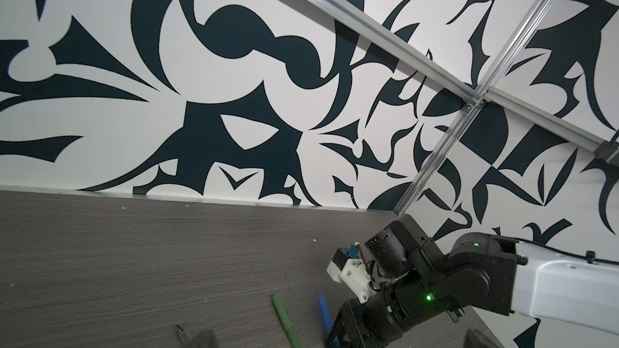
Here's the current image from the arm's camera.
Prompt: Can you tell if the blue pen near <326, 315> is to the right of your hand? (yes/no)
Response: No

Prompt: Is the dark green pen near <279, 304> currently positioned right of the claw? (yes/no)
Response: No

